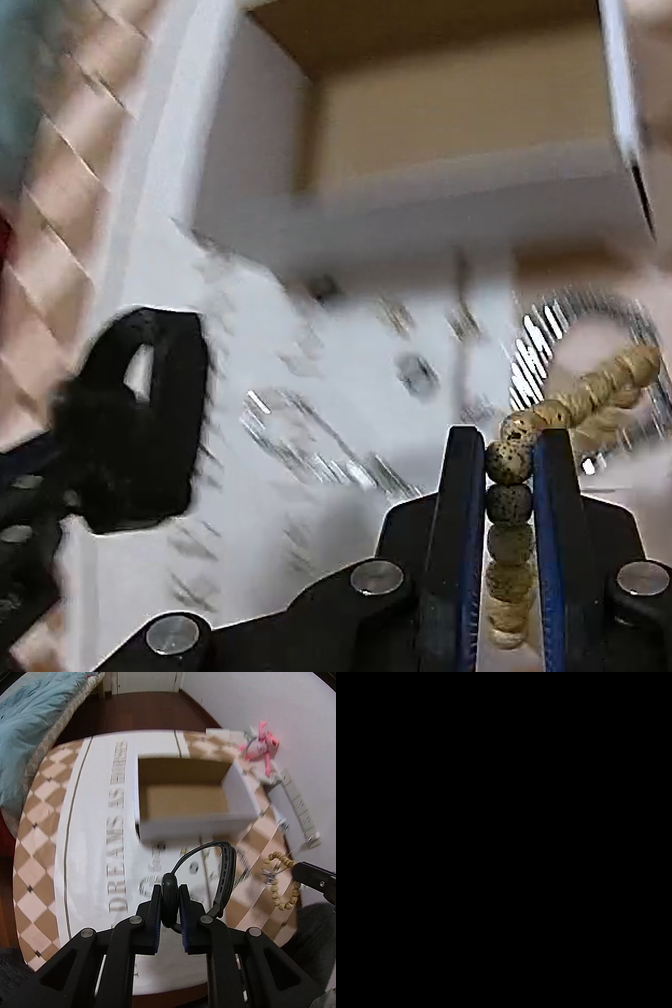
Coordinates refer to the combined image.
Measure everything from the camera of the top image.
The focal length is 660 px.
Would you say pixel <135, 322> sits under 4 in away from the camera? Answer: no
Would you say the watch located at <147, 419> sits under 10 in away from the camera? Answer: yes
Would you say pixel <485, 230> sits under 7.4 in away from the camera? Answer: no
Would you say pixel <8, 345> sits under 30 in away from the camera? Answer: yes
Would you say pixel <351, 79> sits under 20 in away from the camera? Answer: yes
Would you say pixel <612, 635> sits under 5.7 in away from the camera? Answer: yes
